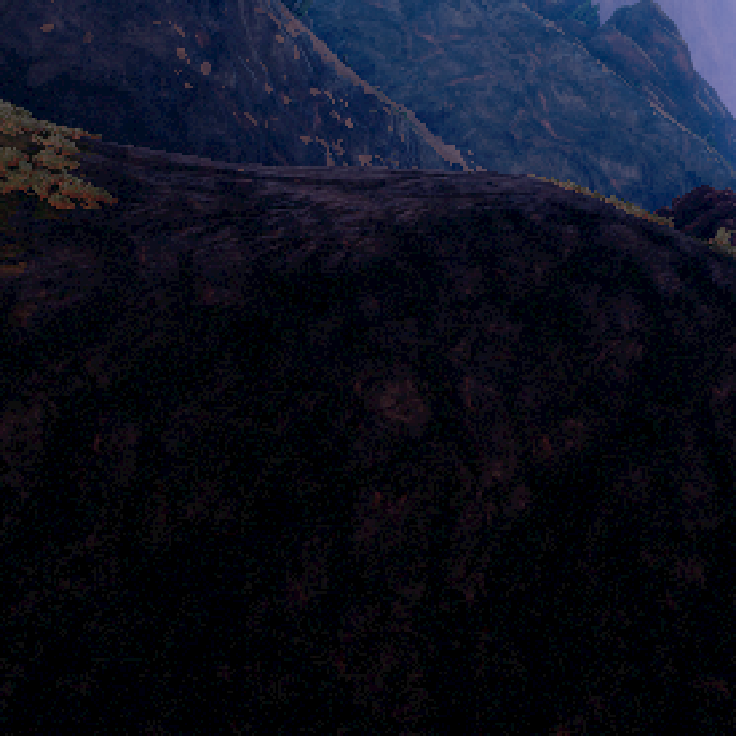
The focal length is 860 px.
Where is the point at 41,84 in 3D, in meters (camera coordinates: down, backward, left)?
(-6.60, -24.25, 7.59)

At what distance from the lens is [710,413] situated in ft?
30.8

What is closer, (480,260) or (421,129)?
(480,260)

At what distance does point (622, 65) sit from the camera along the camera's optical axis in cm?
5562

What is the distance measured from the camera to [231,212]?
13355mm

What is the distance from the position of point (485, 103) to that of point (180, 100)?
27159 mm

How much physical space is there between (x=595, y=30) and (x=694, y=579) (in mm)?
59007

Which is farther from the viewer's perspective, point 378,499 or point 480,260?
point 480,260

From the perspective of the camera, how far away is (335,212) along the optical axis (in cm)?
1366

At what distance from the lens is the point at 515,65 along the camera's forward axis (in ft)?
172

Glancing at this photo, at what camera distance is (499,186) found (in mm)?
16521

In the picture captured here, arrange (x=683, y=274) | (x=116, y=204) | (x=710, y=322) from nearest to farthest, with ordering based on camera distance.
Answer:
(x=710, y=322) → (x=683, y=274) → (x=116, y=204)

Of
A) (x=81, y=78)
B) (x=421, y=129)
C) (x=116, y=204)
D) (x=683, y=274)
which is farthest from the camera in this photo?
(x=421, y=129)

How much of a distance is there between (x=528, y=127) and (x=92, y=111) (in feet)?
98.6

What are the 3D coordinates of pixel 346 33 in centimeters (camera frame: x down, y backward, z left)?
(-1891, -5495, 55)

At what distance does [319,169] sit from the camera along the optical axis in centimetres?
1849

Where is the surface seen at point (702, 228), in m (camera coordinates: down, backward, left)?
(-2.95, -18.09, -7.22)

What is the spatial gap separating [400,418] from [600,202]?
7.71m

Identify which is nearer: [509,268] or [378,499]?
[378,499]

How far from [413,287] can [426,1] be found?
4987cm

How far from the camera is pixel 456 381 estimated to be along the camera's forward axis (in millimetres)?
9964

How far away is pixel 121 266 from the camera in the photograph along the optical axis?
1113cm

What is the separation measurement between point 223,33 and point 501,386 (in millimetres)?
24554
